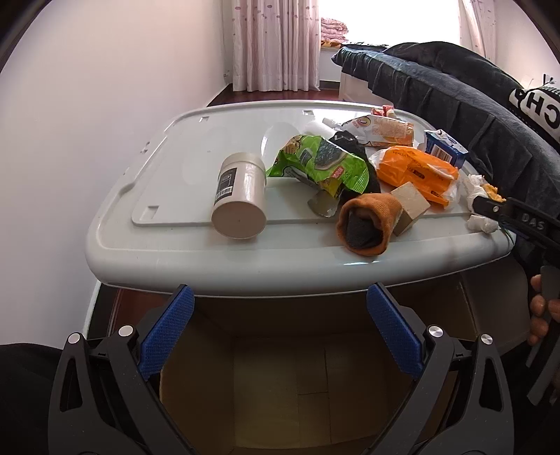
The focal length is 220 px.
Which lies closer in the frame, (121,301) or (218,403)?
(218,403)

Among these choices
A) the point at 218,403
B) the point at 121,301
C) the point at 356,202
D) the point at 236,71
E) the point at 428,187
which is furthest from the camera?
the point at 236,71

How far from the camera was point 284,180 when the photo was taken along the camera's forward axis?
25.2cm

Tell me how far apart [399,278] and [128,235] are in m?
0.286

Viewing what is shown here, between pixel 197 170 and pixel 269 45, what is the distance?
1.841 meters

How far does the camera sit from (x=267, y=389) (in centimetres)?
36.1

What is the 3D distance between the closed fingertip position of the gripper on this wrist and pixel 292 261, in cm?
4.5

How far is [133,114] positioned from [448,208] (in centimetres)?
91.3

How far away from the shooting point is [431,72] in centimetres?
38.0

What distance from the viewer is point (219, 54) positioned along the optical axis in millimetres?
1335

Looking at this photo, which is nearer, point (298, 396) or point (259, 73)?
point (298, 396)

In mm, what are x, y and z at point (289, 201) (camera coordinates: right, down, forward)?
(8, -28, 229)

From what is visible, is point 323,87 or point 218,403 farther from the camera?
point 323,87

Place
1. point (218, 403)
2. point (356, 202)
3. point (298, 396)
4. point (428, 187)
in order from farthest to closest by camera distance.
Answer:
point (298, 396) → point (218, 403) → point (428, 187) → point (356, 202)

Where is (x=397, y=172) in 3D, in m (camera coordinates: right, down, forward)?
(0.140, -0.067, 0.227)

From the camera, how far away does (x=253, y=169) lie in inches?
7.53

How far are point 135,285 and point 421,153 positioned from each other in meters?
0.358

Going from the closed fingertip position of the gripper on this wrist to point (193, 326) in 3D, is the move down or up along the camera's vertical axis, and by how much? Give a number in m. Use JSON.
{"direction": "down", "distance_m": 0.098}

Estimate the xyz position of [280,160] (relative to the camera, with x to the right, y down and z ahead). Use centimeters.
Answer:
(-0.1, -7.2, 22.3)

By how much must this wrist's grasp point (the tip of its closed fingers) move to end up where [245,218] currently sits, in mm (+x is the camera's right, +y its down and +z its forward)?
(-29, -42, 42)

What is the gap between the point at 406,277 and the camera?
0.566 feet

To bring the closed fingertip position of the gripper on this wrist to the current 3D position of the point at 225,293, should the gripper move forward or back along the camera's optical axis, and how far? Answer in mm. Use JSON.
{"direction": "forward", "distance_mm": 41}

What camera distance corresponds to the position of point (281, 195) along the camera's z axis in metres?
0.235

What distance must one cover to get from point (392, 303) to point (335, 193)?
0.127 metres

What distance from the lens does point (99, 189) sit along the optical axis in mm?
450

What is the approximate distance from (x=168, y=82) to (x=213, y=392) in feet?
3.803

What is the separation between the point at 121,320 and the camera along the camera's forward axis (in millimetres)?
466
